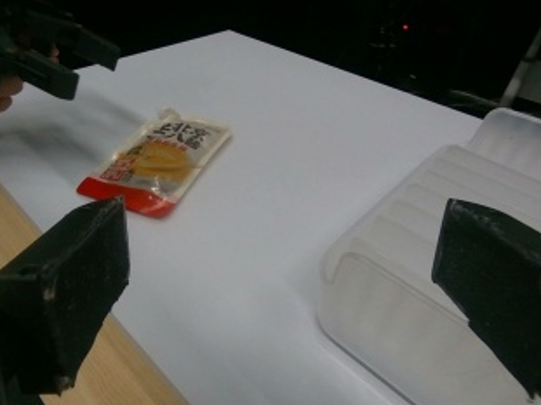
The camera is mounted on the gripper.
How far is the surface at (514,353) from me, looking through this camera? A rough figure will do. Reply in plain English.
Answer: Close to 7cm.
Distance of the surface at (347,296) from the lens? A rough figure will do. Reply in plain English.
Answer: The surface at (347,296) sits about 21cm away.
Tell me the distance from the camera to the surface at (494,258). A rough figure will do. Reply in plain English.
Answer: 8cm from the camera.
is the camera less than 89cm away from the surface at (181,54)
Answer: yep
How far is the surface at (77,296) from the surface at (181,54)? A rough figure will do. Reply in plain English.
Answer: My estimate is 62cm.
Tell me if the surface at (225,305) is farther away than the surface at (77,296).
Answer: yep
